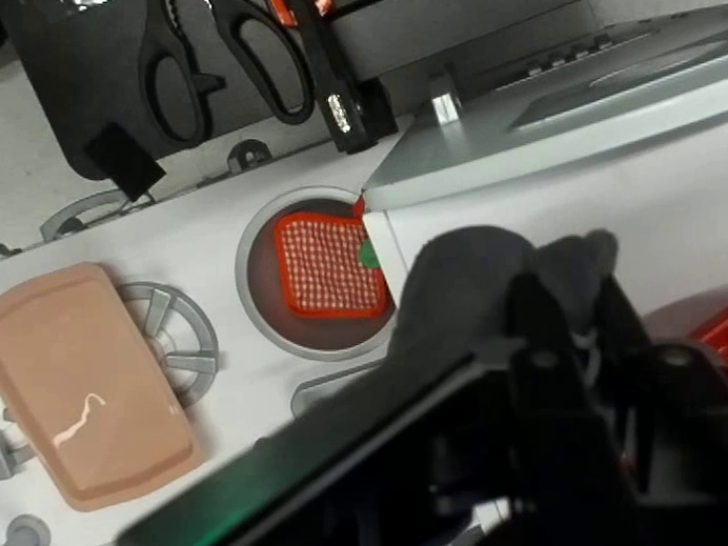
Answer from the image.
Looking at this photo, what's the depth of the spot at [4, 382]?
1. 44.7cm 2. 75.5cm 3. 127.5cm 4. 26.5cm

2

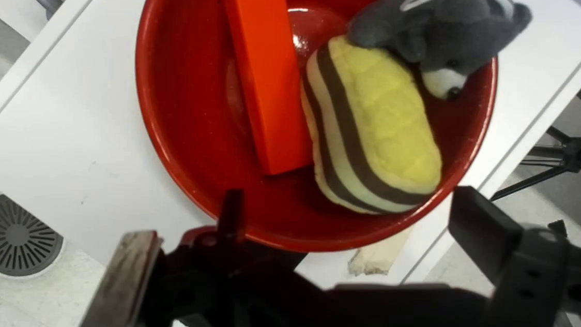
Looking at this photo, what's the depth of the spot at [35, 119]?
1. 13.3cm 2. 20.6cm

2

